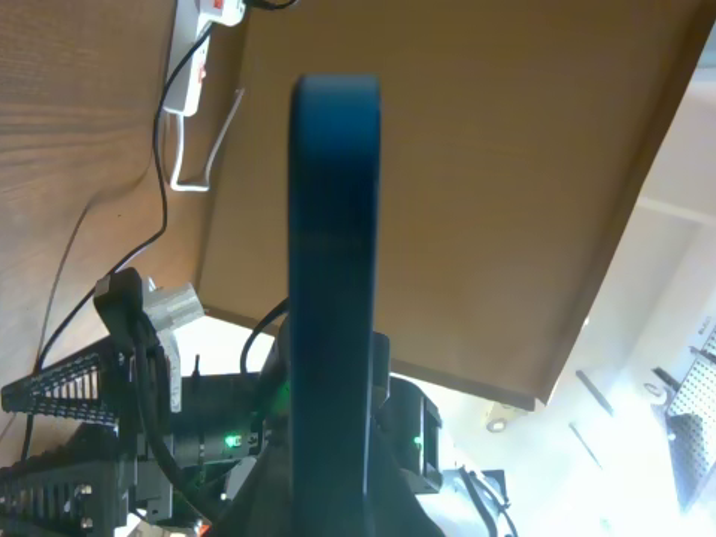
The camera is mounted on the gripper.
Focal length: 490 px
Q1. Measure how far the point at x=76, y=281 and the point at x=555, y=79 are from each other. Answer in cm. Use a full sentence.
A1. The point at x=76, y=281 and the point at x=555, y=79 sit about 84.1 cm from each other.

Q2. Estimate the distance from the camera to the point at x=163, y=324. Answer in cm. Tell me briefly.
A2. The point at x=163, y=324 sits 26.8 cm from the camera.

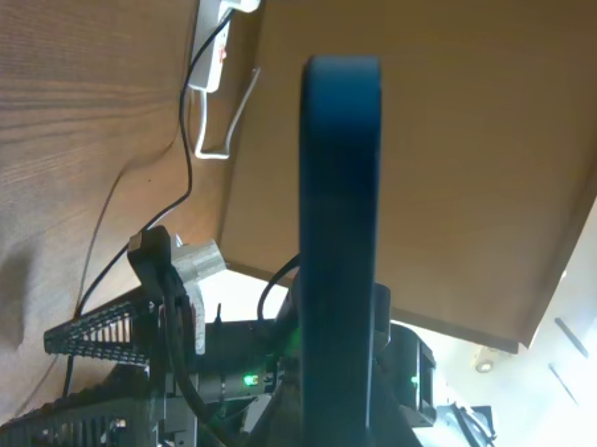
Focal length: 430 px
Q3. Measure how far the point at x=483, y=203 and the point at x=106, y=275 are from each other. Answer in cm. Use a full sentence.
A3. The point at x=483, y=203 and the point at x=106, y=275 sit about 75.7 cm from each other.

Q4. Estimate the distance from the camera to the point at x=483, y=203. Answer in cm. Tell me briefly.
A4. The point at x=483, y=203 sits 90.4 cm from the camera.

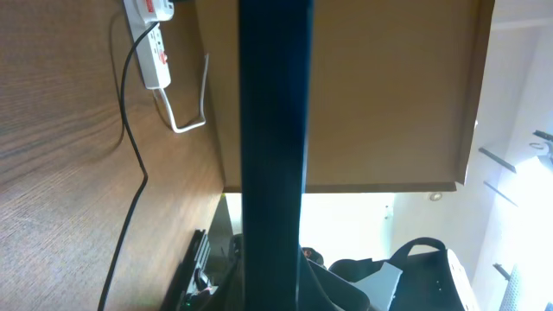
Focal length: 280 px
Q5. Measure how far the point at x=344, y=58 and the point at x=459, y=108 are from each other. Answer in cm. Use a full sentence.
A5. The point at x=344, y=58 and the point at x=459, y=108 sit about 36.6 cm from each other.

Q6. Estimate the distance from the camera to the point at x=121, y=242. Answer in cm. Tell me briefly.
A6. The point at x=121, y=242 sits 36.4 cm from the camera.

